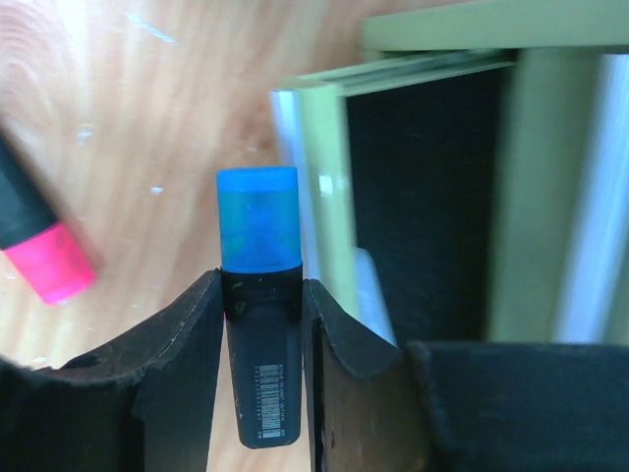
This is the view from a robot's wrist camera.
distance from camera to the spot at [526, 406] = 3.4 centimetres
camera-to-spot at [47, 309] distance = 19.7 centimetres
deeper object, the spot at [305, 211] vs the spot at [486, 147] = The spot at [486, 147]
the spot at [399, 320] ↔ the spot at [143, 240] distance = 16.2 centimetres
